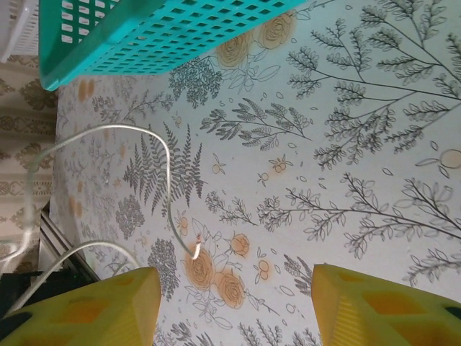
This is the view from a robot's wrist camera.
Which side, right or left, should the arm veer to avoid clipping the white basket at (18, 28)? Answer: right
If this photo were printed mirror-reversed across a two-page spread, which page would the white basket at (18, 28) be on, left or right? Answer: right
